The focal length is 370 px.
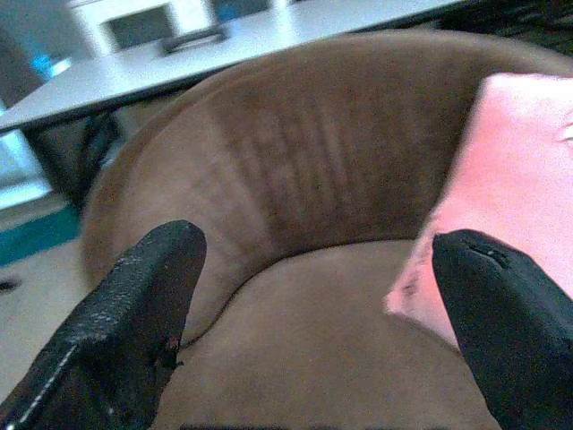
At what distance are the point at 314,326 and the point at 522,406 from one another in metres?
0.519

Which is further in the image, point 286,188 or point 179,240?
point 286,188

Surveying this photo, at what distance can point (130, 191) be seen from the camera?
1.814 ft

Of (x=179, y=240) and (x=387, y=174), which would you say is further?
(x=387, y=174)

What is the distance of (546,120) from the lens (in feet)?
1.348

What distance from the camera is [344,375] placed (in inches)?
19.59

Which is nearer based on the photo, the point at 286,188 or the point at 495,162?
the point at 495,162

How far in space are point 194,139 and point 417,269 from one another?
0.409 meters

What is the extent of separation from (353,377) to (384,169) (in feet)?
1.132

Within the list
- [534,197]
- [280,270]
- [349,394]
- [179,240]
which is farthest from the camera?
[280,270]

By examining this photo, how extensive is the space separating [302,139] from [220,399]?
43.0cm

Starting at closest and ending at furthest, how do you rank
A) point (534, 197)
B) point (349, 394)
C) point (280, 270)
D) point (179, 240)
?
point (179, 240) → point (534, 197) → point (349, 394) → point (280, 270)

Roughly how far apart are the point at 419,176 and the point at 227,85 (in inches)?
14.68

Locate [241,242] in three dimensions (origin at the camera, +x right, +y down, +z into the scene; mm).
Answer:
(-91, 49, 658)

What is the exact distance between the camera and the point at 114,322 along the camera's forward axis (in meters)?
0.062

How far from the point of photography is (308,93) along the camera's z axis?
63.1 centimetres

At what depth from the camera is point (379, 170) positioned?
644mm

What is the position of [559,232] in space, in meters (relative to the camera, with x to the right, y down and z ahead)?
(0.279, 0.018, 0.379)

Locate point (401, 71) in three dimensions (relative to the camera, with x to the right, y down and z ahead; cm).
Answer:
(18.2, -23.9, 60.0)

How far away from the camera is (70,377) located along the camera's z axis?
6.5 cm

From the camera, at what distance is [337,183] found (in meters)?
0.659

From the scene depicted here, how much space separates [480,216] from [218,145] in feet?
1.371

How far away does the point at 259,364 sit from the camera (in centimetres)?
54.1
